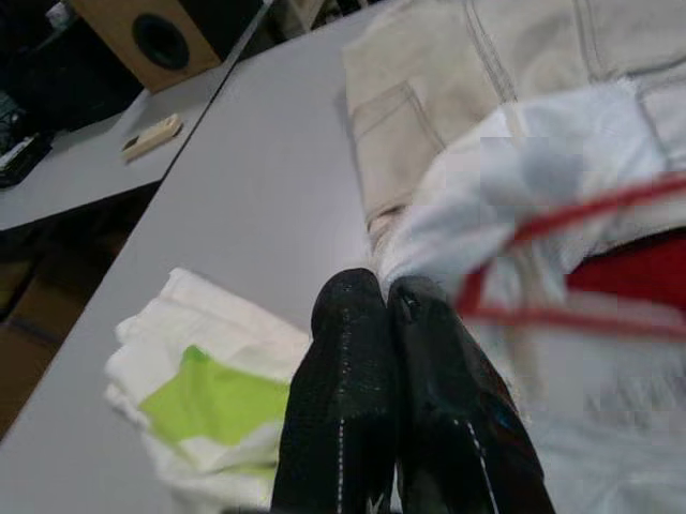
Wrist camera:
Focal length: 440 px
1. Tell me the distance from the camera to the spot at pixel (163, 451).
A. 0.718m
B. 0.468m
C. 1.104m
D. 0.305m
D
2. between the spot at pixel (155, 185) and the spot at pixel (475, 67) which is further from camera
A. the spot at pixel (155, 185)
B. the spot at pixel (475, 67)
A
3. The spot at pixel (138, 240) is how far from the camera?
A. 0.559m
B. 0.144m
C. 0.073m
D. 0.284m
A
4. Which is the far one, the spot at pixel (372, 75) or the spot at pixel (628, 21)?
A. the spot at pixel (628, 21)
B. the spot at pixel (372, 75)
B
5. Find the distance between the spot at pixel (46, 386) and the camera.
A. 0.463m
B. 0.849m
A
